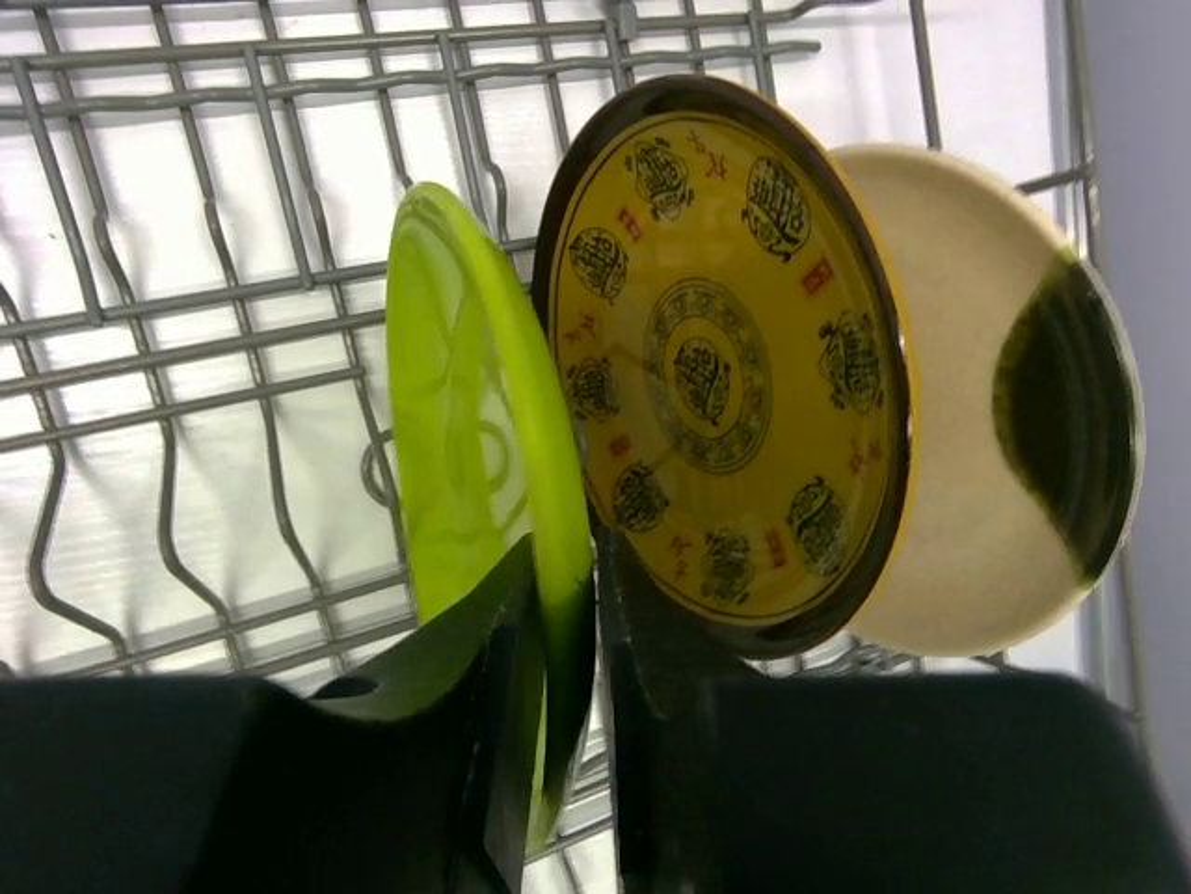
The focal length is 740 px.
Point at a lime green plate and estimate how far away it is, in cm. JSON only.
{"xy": [490, 475], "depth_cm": 20.4}
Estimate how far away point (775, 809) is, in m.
0.030
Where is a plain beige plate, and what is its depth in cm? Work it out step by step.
Pixel: (1028, 414)
Opposite edges: (984, 172), (999, 648)
Size in the image = sqrt((999 - 984)^2 + (648 - 172)^2) = 476 px
True size ≈ 12.2 cm
Depth = focal length * true size / size in the image = 740 * 12.2 / 476 = 19.0 cm
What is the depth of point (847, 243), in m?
0.145
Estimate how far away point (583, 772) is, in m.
0.274
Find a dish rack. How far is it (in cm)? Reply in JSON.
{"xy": [209, 162], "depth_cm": 21.6}
